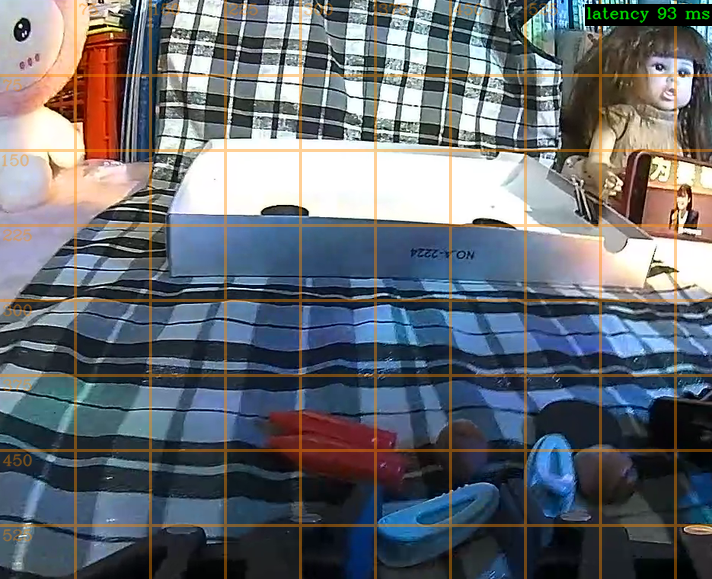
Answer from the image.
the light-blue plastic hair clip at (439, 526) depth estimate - 0.15 m.
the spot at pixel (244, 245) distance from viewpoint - 0.30 m.
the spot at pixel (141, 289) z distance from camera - 0.28 m.
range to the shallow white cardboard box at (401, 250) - 0.31 m.
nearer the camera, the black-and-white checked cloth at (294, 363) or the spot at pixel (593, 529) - The spot at pixel (593, 529).
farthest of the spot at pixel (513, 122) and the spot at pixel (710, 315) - The spot at pixel (513, 122).
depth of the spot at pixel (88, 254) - 0.32 m.
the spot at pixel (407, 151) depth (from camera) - 0.52 m.
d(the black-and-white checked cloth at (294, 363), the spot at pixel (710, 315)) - 0.27 m.
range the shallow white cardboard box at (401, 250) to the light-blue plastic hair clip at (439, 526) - 0.19 m.
